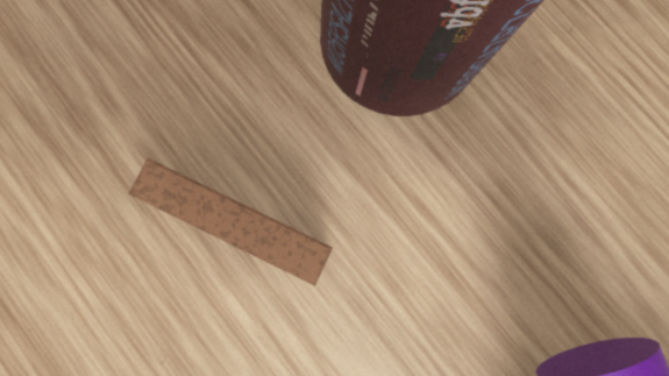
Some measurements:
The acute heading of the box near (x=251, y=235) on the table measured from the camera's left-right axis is 25°.
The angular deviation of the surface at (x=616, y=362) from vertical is 0°.
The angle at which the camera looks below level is 83°.
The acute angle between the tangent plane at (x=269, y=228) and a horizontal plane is 1°.
